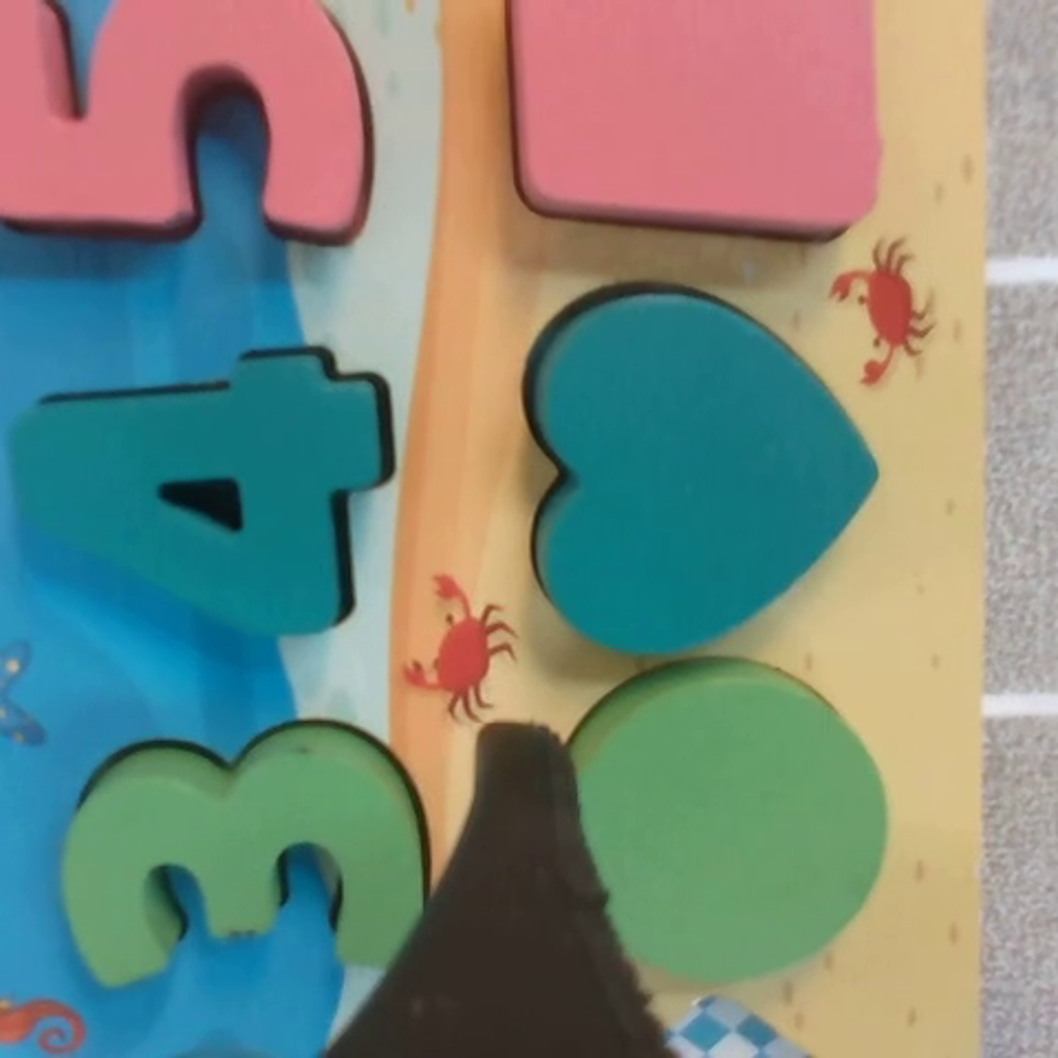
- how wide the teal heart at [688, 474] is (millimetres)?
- 36 mm
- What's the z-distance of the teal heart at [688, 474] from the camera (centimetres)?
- 13.4 cm
